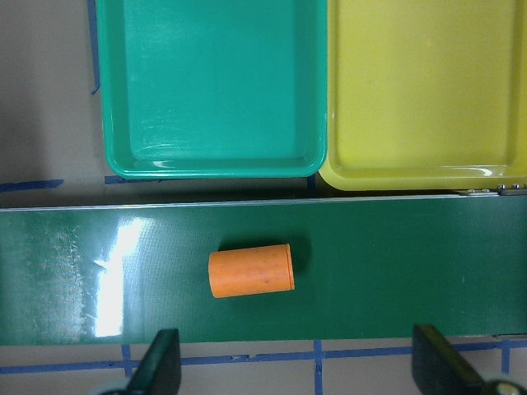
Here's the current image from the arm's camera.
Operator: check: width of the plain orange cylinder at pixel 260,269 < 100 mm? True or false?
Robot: True.
